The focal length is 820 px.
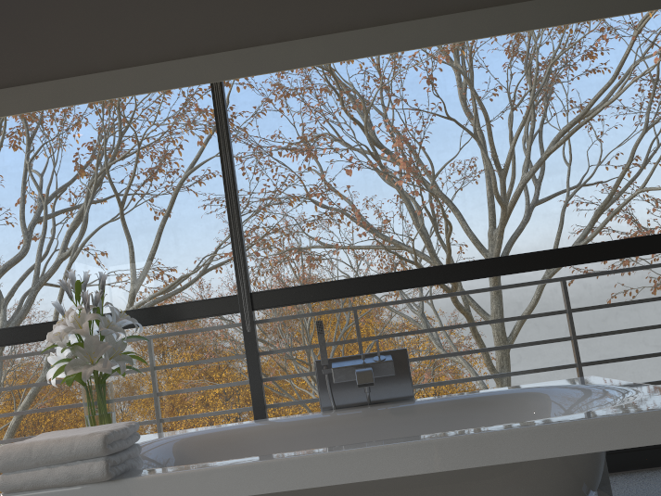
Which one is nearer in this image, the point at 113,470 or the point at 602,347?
the point at 113,470

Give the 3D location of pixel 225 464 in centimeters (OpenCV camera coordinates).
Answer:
(-28, 57, 218)

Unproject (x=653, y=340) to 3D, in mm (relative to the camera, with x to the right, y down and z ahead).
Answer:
(2201, 633, 5782)

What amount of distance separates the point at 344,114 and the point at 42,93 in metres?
2.54

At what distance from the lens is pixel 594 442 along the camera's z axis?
2.12m

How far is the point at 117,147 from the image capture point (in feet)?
58.5

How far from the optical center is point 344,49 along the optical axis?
4.19 metres

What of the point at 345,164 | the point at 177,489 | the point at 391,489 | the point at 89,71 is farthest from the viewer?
the point at 345,164

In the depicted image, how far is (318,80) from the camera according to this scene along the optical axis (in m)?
6.36

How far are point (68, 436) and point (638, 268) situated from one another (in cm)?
629

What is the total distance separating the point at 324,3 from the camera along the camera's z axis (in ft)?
13.9

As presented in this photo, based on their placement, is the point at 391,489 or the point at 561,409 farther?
the point at 561,409

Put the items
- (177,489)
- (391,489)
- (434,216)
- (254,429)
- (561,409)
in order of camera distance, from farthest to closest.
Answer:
(434,216), (254,429), (561,409), (391,489), (177,489)

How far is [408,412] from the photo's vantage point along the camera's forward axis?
129 inches

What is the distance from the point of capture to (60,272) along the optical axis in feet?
20.6

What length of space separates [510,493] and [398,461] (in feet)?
1.38

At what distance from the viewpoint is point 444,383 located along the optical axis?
7.08 m

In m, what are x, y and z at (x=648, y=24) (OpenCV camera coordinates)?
(2.44, -1.72, 6.47)

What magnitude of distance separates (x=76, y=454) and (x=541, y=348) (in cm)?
412

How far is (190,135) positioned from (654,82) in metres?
12.9

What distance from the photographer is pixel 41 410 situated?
7951mm

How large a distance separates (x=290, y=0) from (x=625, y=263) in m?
13.5

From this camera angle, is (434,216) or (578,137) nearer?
(578,137)
